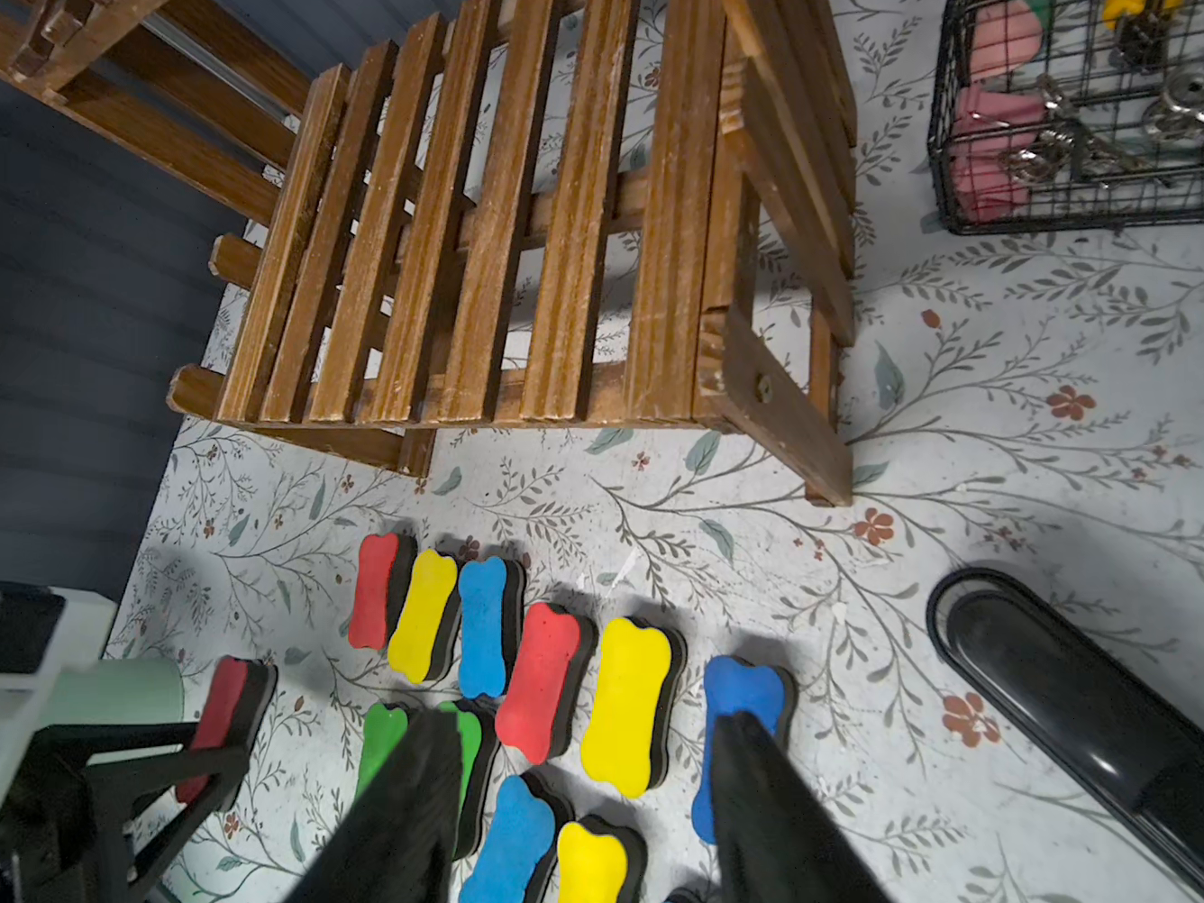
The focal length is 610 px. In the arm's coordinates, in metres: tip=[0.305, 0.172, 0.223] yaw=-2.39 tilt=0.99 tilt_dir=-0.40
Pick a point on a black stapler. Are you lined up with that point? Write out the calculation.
Black stapler: pixel (1138, 756)
Going straight down, the gripper lands at: (852, 703)
Error right in the image ≈ 0.086 m
Error up in the image ≈ -0.011 m
Image right, in the arm's axes = (cos(yaw), sin(yaw)) = (cos(-2.39), sin(-2.39)) = (-0.731, -0.683)
Image up, in the arm's axes = (-sin(yaw), cos(yaw)) = (0.683, -0.731)
Move = error right * image right + error up * image up = 0.086 * (-0.731, -0.683) + (-0.011) * (0.683, -0.731) = (-0.070, -0.051) m
Target = tip + move = (0.305, 0.172) + (-0.070, -0.051) = (0.235, 0.121) m
Length of the move = sqrt((-0.070)^2 + (-0.051)^2) = 0.087 m
Lined up (within 0.02 m)? 0.087 >= 0.02, so no
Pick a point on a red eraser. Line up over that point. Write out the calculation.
Red eraser: pixel (226, 709)
Going straight down, the gripper lands at: (852, 703)
Error right in the image ≈ -0.311 m
Error up in the image ≈ -0.009 m
Image right, in the arm's axes = (cos(yaw), sin(yaw)) = (cos(-2.39), sin(-2.39)) = (-0.731, -0.683)
Image up, in the arm's axes = (-sin(yaw), cos(yaw)) = (0.683, -0.731)
Move = error right * image right + error up * image up = -0.311 * (-0.731, -0.683) + (-0.009) * (0.683, -0.731) = (0.221, 0.219) m
Target = tip + move = (0.305, 0.172) + (0.221, 0.219) = (0.526, 0.391) m
Length of the move = sqrt(0.221^2 + 0.219^2) = 0.311 m
Lined up before the move (within 0.02 m)? 0.311 >= 0.02, so no
